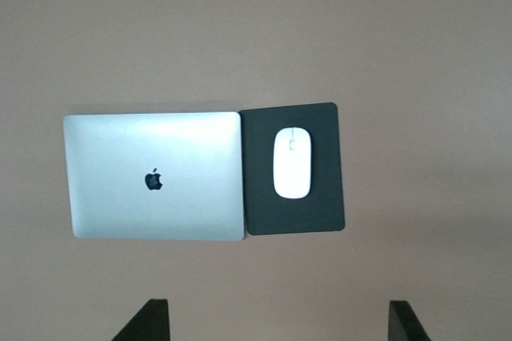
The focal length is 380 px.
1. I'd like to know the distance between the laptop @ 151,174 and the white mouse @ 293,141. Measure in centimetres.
24.2 cm
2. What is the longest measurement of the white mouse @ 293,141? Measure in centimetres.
11.4 cm
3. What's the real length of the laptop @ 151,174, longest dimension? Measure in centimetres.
30.2 cm
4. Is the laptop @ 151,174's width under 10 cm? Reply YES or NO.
NO
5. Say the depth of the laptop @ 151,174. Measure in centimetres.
61.7 cm
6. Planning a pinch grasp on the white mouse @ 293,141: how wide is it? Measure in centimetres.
6.0 cm
